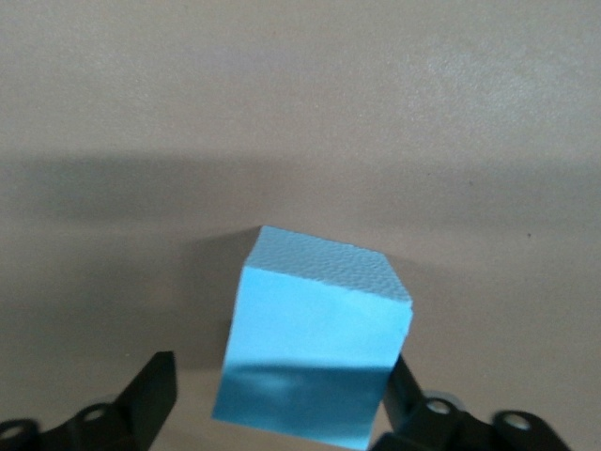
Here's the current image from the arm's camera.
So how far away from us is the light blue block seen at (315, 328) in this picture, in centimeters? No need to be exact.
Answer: 12
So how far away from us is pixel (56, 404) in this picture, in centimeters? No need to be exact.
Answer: 19
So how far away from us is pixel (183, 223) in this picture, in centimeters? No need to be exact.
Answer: 17
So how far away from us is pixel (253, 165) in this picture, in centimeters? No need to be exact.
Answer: 16
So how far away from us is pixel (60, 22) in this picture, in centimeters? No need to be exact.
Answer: 15
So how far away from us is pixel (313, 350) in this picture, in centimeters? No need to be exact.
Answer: 12
